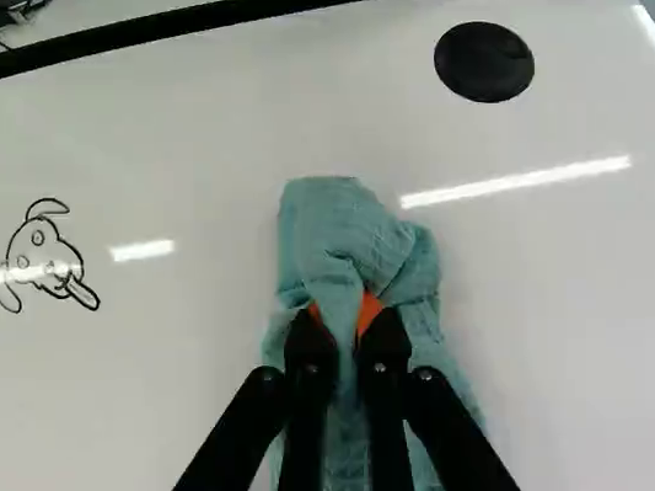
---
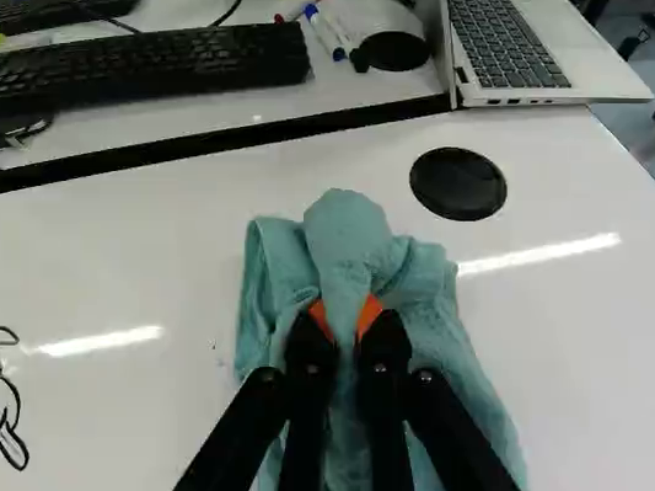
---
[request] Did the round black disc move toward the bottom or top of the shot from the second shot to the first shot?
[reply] Top.
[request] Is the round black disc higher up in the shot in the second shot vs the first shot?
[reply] No.
